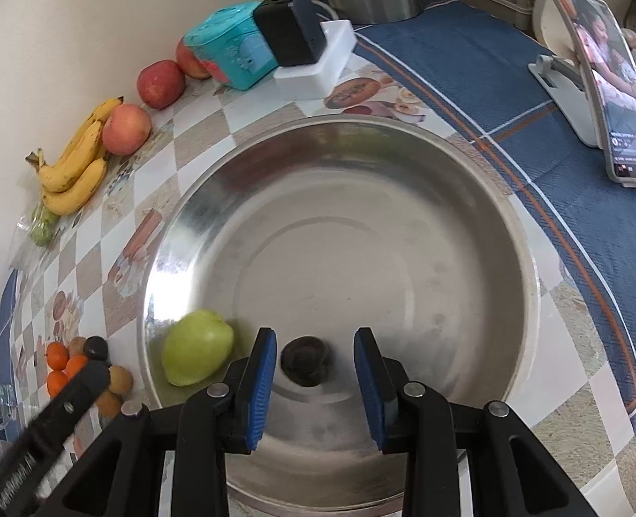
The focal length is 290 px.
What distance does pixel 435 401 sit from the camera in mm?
68

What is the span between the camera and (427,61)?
0.706 feet

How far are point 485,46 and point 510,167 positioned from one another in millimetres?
177

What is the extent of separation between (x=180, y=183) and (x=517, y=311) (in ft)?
0.934

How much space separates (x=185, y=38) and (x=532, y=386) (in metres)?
0.427

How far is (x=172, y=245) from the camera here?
0.627ft

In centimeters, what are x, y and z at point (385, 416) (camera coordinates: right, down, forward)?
(1.8, 4.2, 6.7)

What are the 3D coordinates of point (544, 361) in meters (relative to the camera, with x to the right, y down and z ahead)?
(0.127, 0.056, 0.115)

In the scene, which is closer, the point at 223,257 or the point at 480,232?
the point at 480,232

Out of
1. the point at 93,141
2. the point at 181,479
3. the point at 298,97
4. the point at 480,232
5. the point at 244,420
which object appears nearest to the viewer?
the point at 181,479

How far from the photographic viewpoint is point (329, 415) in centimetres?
14.5

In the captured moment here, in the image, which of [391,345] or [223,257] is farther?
[223,257]

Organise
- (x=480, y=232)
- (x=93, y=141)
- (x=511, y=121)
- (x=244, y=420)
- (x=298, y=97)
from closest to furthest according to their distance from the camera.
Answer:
(x=244, y=420) < (x=480, y=232) < (x=511, y=121) < (x=298, y=97) < (x=93, y=141)

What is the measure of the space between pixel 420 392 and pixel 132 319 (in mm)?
244

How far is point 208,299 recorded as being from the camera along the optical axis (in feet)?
0.641

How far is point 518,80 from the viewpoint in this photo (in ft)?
0.588

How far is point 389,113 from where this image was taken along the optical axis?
0.671 ft

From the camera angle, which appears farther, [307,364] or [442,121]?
[442,121]

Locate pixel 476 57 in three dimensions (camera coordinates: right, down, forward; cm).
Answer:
(15.9, -20.1, 20.2)

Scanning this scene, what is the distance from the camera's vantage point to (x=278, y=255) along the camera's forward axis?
0.190 m

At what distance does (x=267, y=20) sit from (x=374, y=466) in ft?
1.021

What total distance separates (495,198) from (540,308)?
0.191 ft

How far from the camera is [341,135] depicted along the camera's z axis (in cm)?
17.8
